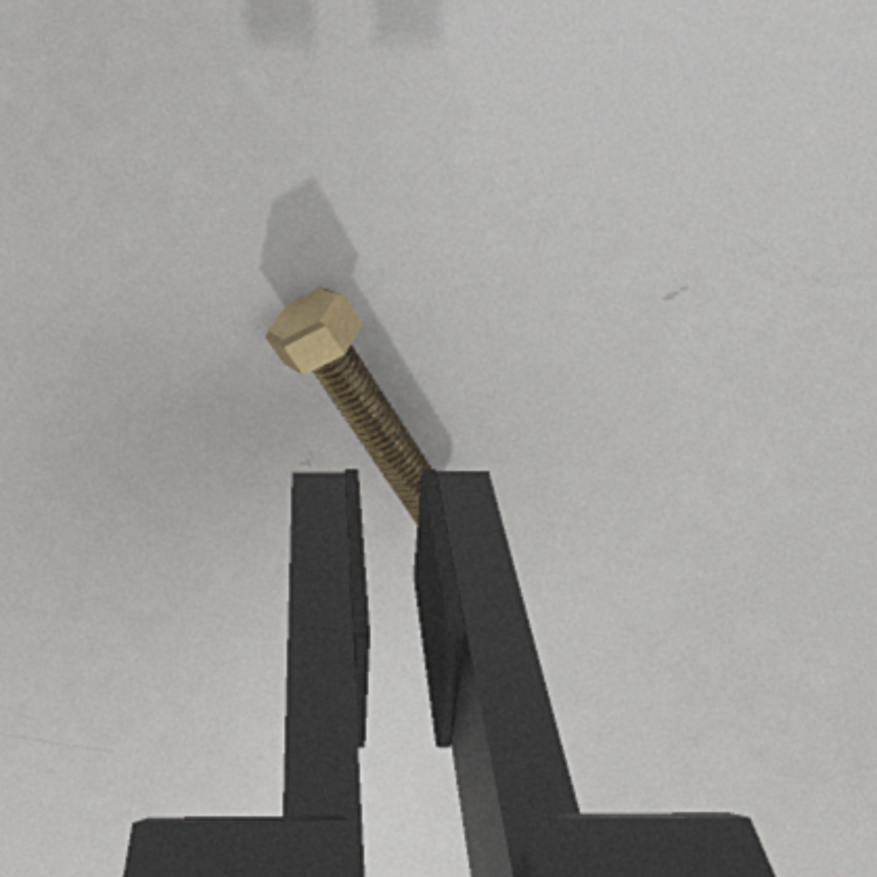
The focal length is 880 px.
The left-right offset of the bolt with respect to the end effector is 0.007 m left.
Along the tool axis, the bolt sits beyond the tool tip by 0.028 m.
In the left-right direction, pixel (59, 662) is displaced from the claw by 0.064 m left.
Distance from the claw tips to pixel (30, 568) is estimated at 0.089 m.
